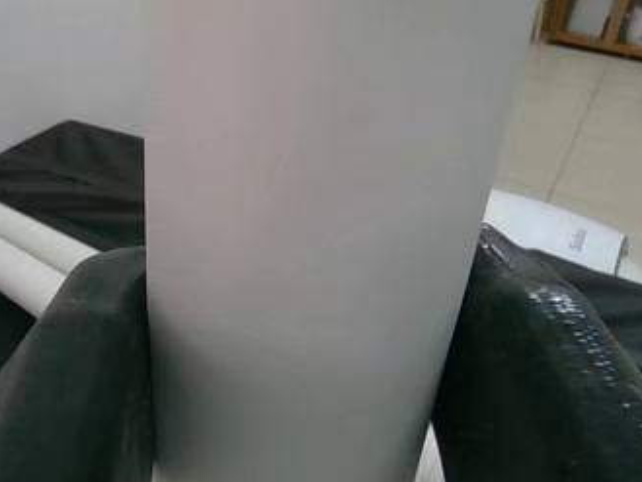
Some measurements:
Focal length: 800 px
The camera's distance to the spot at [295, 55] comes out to 2.4 in.
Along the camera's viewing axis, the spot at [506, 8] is 2.5 in out.
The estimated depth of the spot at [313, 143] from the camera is 2.5 in.
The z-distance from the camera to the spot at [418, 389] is 3.2 in.
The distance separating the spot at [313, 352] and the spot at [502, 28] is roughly 1.3 in.
